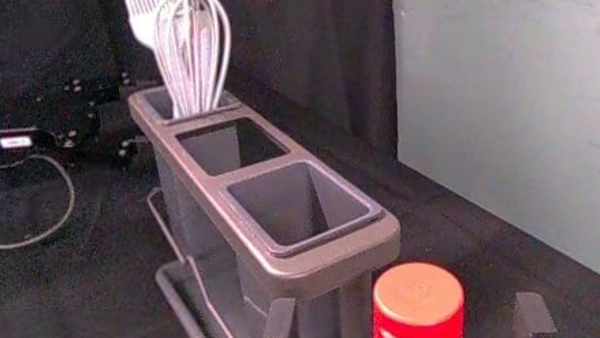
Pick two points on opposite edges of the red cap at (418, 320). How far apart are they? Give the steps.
Physical span ≈ 2.8 cm
Endpoints: (373, 320), (462, 320)
Span in pixels = 462 − 373 = 89 px
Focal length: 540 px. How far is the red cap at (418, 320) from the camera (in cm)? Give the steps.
Distance from the camera = focal length × physical span ÷ span in pixels = 540 × 2.8 ÷ 89 = 17.0 cm
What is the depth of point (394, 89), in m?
1.048
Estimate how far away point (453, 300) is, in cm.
16.7
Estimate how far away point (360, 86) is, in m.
1.043
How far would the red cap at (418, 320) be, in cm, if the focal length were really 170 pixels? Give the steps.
Distance from the camera = focal length × physical span ÷ span in pixels = 170 × 2.8 ÷ 89 = 5.3 cm
